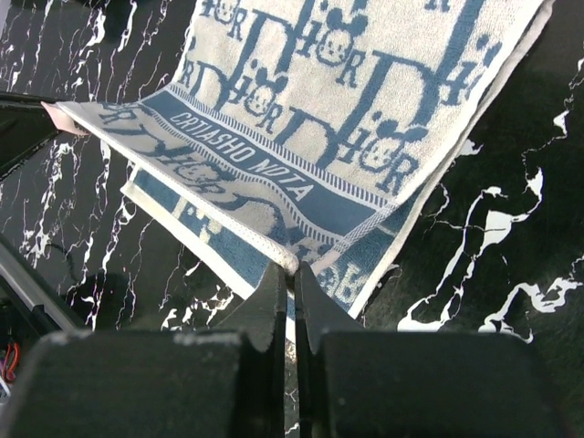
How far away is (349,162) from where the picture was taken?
22.8 cm

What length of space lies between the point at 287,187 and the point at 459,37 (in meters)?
0.134

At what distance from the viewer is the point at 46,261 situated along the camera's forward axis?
0.420 m

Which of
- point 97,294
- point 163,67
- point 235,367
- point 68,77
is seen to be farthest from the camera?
point 68,77

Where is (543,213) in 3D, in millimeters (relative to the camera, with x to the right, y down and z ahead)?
(130, -5, 185)

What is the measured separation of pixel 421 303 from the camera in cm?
21.3

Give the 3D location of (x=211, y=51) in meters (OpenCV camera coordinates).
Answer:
(-0.070, -0.142, 0.294)

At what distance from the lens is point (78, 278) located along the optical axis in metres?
0.386

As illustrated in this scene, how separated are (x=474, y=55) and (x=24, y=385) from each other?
23.7 centimetres

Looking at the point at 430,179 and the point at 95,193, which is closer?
the point at 430,179

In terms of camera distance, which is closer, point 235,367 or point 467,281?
point 235,367

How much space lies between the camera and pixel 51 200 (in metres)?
0.421

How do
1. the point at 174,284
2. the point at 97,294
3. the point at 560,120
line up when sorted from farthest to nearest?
the point at 97,294, the point at 174,284, the point at 560,120

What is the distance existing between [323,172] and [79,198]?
302mm

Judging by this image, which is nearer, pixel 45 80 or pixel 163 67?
pixel 163 67

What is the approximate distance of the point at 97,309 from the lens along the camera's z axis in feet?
1.201

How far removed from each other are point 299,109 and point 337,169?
0.174ft

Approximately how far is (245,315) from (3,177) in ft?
0.838

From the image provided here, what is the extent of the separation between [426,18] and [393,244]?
136mm

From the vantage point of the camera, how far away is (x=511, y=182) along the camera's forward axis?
193 millimetres

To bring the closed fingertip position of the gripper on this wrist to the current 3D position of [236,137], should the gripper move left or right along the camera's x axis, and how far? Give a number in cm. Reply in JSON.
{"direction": "left", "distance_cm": 4.2}

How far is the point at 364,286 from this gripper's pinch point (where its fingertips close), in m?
0.093

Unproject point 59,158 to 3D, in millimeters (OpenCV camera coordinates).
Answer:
(-278, -76, 417)

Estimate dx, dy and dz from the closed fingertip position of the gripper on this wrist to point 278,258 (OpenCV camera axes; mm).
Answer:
(-5, -6, -13)

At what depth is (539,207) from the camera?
0.610ft

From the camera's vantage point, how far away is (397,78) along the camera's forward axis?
0.217m

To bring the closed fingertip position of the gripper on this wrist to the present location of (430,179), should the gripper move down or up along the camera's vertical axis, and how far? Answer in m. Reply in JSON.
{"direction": "up", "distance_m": 0.045}
